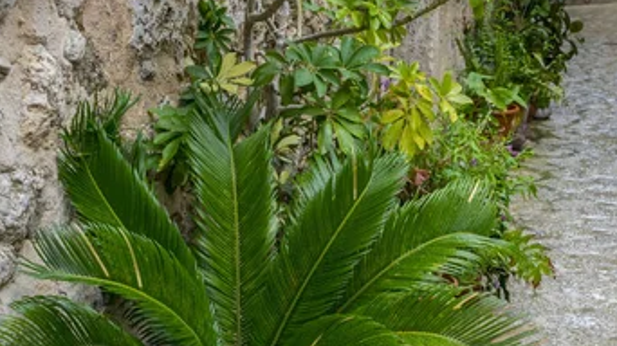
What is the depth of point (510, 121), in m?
6.621
